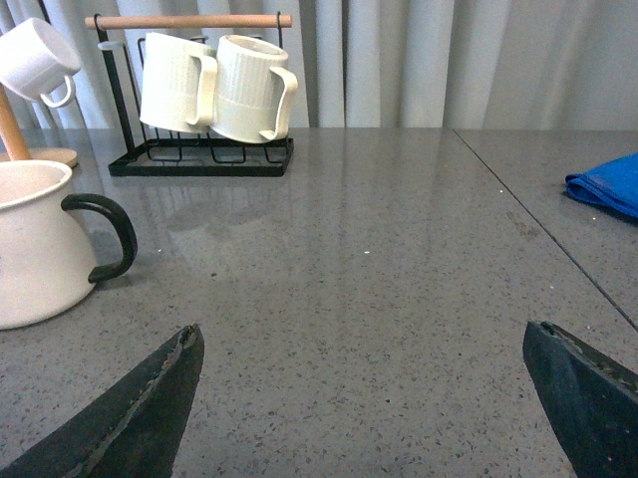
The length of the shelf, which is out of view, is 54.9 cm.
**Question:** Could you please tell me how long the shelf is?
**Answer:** The shelf is 54.9 cm long.

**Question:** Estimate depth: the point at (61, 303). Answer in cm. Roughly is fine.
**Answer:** About 26 centimetres

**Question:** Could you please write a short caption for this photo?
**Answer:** White mugs and a black rack sit on a speckled grey countertop.

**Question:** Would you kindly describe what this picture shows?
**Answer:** The picture shows a speckled grey counter with several white mugs on the left, some of them on a black rack with a wooden bar, a blue cloth on the right, and two dark gripper fingers in the foreground.

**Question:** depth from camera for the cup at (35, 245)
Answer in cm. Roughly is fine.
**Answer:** About 24 centimetres

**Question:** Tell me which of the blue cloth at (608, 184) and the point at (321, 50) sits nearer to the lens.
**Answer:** The blue cloth at (608, 184)

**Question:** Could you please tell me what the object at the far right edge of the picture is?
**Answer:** A folded blue cloth

